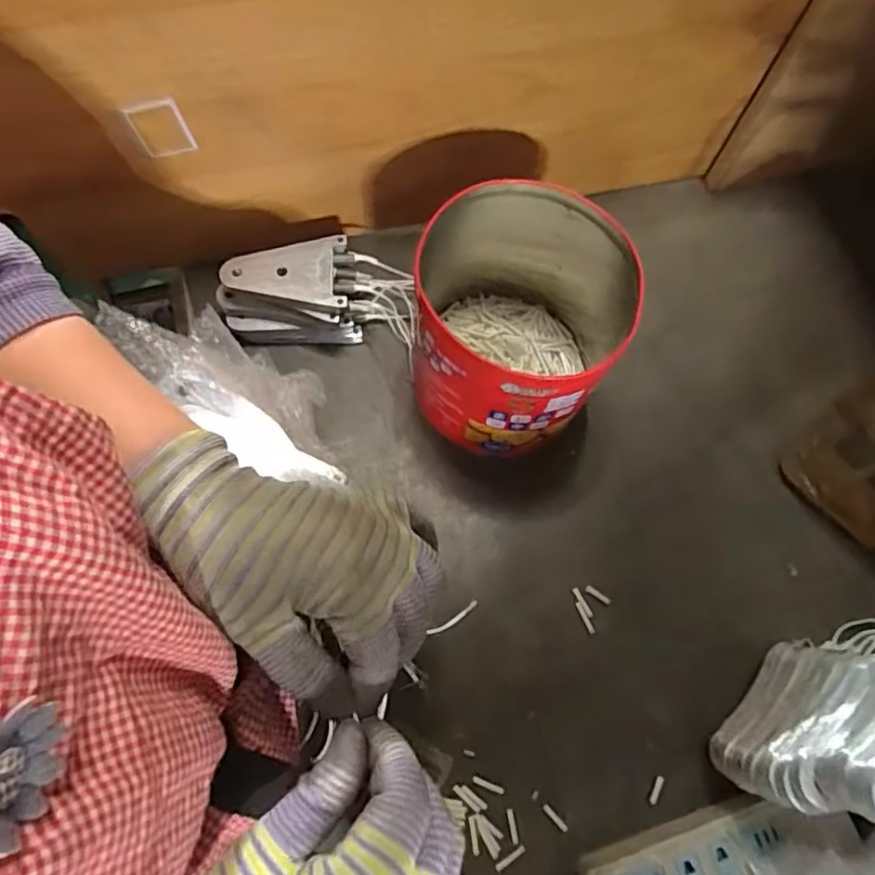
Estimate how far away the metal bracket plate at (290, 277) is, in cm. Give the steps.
Opposite edges: (218, 273), (334, 273)
Actual span ≈ 9.6 cm
Span in pixels = 334 - 218 = 116 px
Focal length ≈ 610 px
Depth = focal length × actual span / span in pixels = 610 × 9.6 / 116 = 50.5 cm
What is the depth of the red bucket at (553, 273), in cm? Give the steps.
Opposite edges: (520, 180), (520, 453)
Actual span ≈ 20.8 cm
Span in pixels = 453 - 180 = 273 px
Depth = focal length × actual span / span in pixels = 610 × 20.8 / 273 = 46.5 cm
